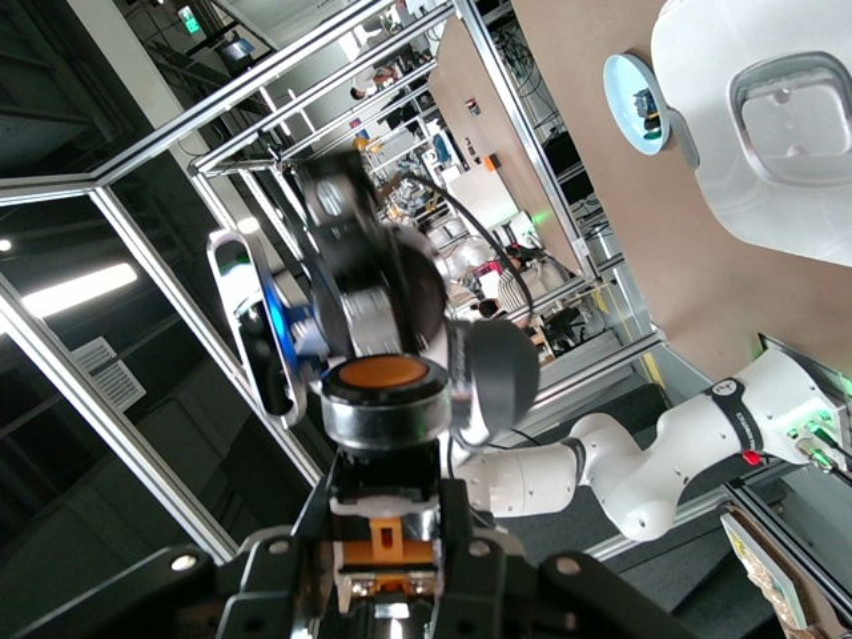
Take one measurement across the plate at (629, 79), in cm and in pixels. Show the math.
Real size ≈ 17.4 cm
Edges: (618, 55), (655, 153)
Apparent size = √((655 - 618)² + (153 - 55)²) = 105 px
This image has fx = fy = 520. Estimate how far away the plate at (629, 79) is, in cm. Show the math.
Depth = focal length · real size / apparent size = 520 · 17.4 / 105 = 86.2 cm
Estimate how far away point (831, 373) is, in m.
0.77
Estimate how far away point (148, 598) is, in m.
0.10
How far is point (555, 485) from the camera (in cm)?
84.8
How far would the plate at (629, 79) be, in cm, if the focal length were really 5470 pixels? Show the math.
Depth = focal length · real size / apparent size = 5470 · 17.4 / 105 = 906.5 cm
